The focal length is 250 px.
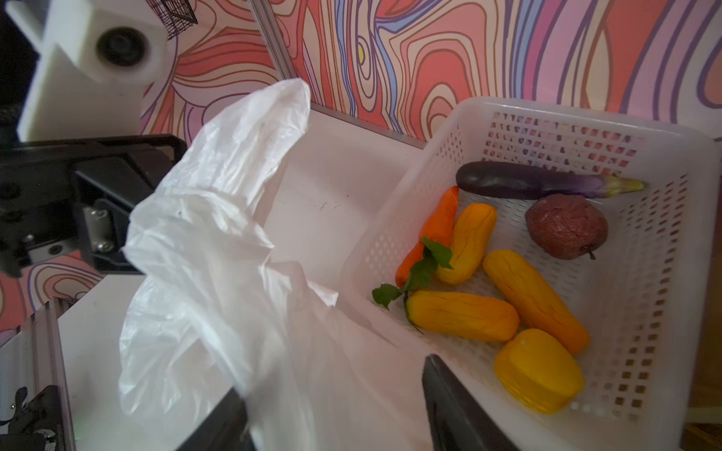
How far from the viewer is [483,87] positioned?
1.286 feet

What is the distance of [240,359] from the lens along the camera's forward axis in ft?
0.258

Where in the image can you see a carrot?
(433, 230)

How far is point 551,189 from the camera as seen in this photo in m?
0.340

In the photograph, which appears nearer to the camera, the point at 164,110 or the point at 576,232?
the point at 576,232

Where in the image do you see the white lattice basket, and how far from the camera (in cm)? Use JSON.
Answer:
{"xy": [508, 113], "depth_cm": 36.6}

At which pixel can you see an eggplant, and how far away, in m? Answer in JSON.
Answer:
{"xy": [527, 181], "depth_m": 0.352}

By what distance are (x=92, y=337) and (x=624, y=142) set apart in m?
0.868

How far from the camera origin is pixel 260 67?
2.156ft

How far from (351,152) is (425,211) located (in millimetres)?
251

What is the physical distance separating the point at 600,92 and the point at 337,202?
1.277ft

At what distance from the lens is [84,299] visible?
0.522m

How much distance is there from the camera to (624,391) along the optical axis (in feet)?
0.666

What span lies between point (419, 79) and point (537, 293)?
375 millimetres

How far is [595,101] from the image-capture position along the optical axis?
0.314 meters

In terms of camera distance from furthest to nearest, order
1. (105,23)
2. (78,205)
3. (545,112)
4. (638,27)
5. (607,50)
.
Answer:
(545,112), (607,50), (638,27), (78,205), (105,23)

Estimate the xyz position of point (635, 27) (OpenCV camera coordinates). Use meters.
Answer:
(0.294, -0.188, 0.257)

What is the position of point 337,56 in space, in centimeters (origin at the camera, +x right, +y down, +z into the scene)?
(-2.0, -34.8, 55.6)

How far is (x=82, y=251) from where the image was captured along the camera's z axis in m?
0.149
